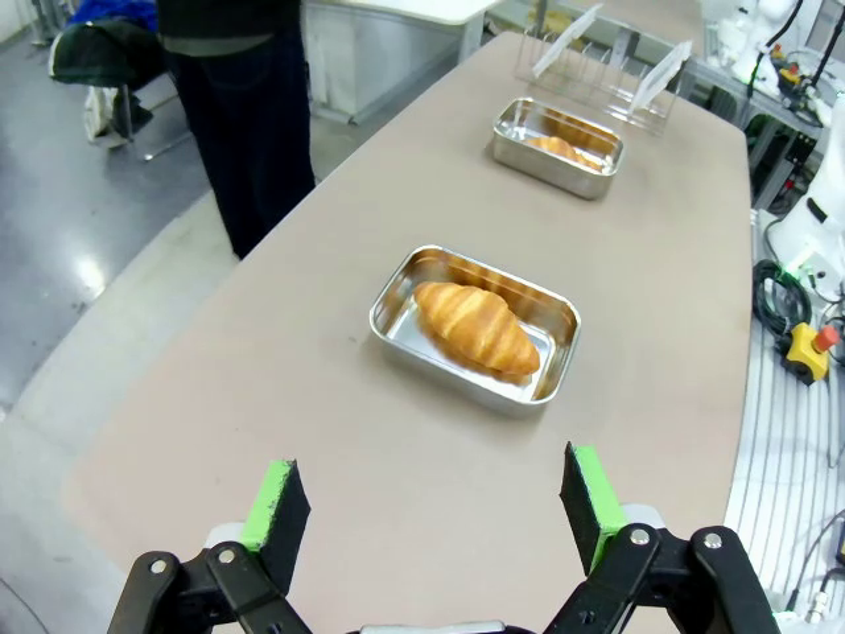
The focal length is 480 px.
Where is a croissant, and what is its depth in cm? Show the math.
Location: (470, 317)
Endpoints: (426, 283), (536, 369)
Apparent size = sqrt((536 - 426)^2 + (369 - 283)^2) = 140 px
True size: about 14.2 cm
Depth = focal length * true size / apparent size = 480 * 14.2 / 140 = 48.7 cm
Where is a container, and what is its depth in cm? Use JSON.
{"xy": [549, 320], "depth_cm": 48.2}
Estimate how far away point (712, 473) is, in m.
0.421
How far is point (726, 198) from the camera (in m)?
0.681
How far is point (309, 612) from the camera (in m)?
0.335
